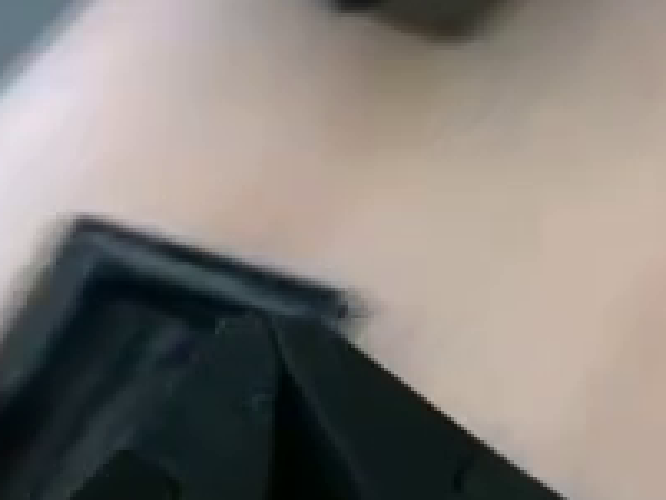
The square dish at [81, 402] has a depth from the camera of 18.7 cm.
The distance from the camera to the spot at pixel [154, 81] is 23.8 cm.
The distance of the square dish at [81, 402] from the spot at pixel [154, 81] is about 8.3 cm.
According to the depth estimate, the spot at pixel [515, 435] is 16.6 cm from the camera.
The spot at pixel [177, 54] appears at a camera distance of 23.9 cm.
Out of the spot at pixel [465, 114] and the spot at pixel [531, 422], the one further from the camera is the spot at pixel [465, 114].
